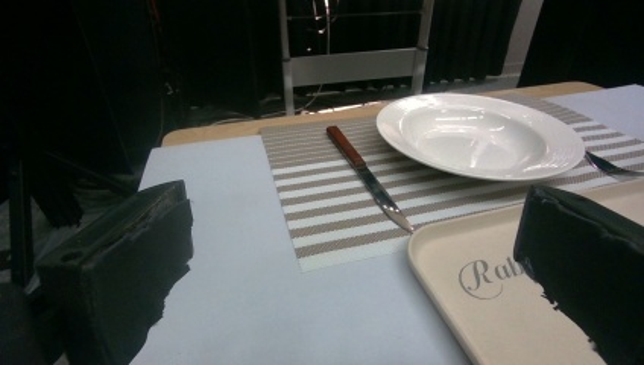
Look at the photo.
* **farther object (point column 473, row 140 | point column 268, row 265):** point column 473, row 140
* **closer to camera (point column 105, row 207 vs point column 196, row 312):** point column 196, row 312
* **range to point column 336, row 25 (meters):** 1.9
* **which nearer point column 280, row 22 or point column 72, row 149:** point column 72, row 149
